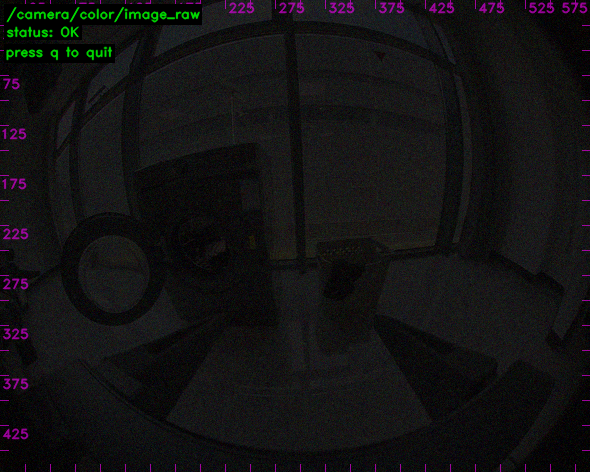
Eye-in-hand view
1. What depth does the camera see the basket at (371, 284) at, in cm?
74.4 centimeters
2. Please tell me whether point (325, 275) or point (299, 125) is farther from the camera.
point (299, 125)
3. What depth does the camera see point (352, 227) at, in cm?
132.1 centimeters
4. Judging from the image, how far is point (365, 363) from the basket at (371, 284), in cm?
37.6 centimeters
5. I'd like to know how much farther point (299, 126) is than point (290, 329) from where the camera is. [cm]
15.3 centimeters
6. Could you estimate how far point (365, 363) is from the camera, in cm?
52.9 centimeters
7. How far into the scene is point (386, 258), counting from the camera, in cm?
71.6 centimeters
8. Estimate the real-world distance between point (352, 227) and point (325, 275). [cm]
73.3 centimeters
